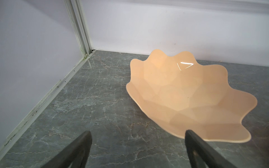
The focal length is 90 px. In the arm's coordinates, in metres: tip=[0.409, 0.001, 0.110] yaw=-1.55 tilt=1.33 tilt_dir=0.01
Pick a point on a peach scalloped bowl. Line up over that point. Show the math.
Peach scalloped bowl: at (189, 94)
Going straight down, the gripper lands at: (132, 163)
Offset right in the picture ≈ 0.150 m
Offset up in the picture ≈ 0.135 m
Picture right, in the arm's axes = (cos(yaw), sin(yaw)) = (cos(-1.55), sin(-1.55)) = (0.021, -1.000)
Picture up, in the arm's axes = (-sin(yaw), cos(yaw)) = (1.000, 0.021)
Move = offset right · picture right + offset up · picture up = 0.150 · (0.021, -1.000) + 0.135 · (1.000, 0.021) = (0.138, -0.147) m
Target = tip + move = (0.409, 0.001) + (0.138, -0.147) = (0.547, -0.146) m
Distance to move = √(0.138² + (-0.147)²) = 0.202 m
Lined up before moving (within 0.02 m)? 0.202 ≥ 0.02, so no
